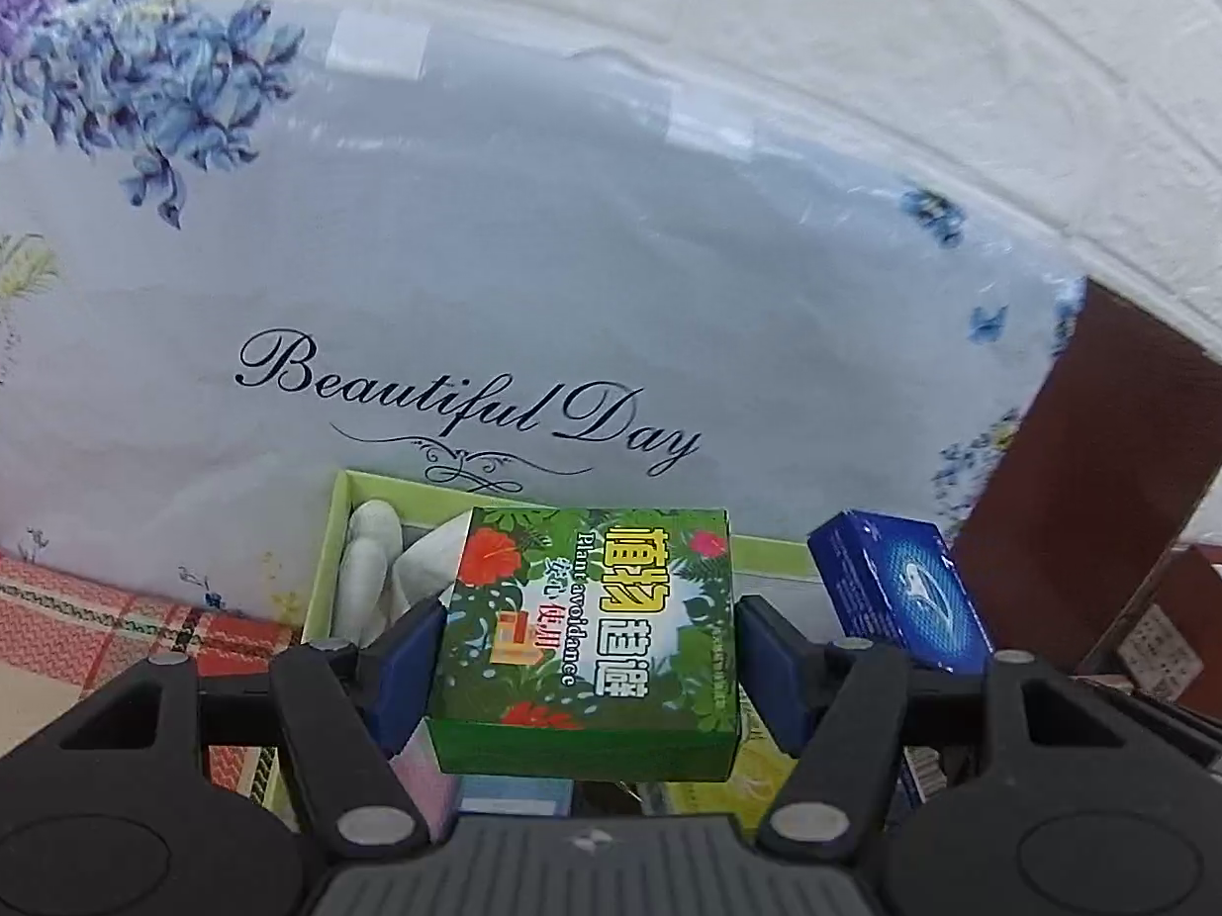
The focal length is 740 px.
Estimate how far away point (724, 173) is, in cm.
22.7
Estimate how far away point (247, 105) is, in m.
0.195
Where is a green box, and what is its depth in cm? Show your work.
Location: (587, 644)
Edges: (442, 642), (733, 645)
Size in the image = √((733 - 442)² + (645 - 642)²) = 291 px
Actual size ≈ 5.3 cm
Depth = focal length · actual size / size in the image = 740 · 5.3 / 291 = 13.5 cm
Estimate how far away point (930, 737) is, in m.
0.090
